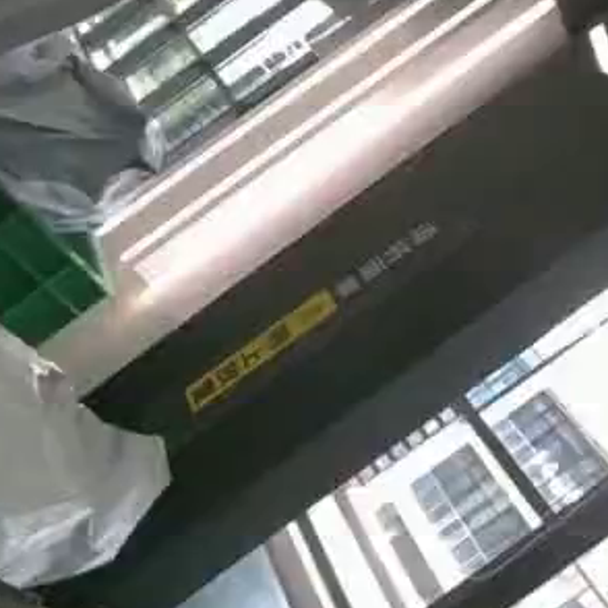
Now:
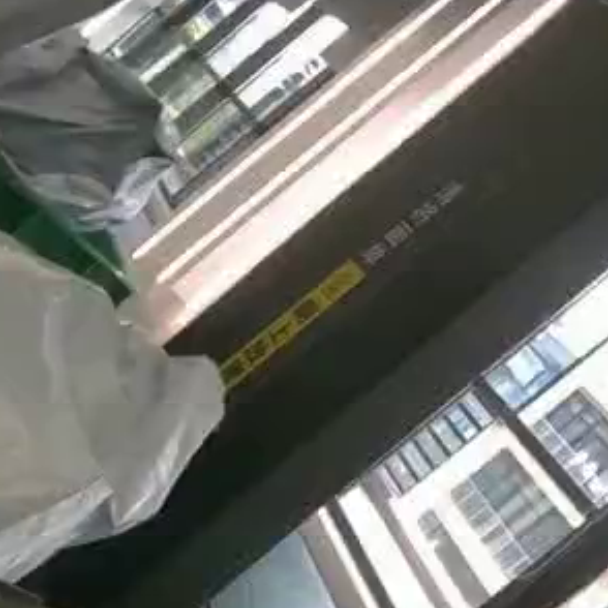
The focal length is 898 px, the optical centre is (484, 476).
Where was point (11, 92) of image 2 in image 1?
[0, 96]
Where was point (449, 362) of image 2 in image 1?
[425, 390]
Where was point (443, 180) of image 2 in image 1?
[420, 220]
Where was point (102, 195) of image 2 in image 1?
[82, 203]
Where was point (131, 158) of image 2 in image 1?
[113, 168]
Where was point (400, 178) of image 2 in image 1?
[379, 211]
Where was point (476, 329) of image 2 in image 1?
[444, 368]
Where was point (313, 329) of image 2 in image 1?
[285, 355]
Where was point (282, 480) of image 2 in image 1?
[249, 502]
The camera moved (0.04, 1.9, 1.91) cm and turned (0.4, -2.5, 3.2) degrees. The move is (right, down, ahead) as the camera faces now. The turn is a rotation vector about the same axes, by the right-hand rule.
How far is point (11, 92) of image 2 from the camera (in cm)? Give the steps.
In image 1: (0, 96)
Lens distortion: too large to triangulate
Depth ≈ 52.2 cm
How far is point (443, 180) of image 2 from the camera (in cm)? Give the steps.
In image 1: (420, 220)
Lens distortion: small
Without the rotation = (420, 220) rotated by (-0.4, 2.5, -3.2) degrees = (445, 230)
Parallax in y = 230 - 180 = 50 px
Pixels from centre = 230 - 476 = -246 px
Depth = (focal length · move down - pixels from centre · move ahead) / parallax = (898 · 1.9 - (-246) · 1.91) / 50 = (1706.2 - (-469.86)) / 50 = 2176.06 / 50 = 43.5 cm
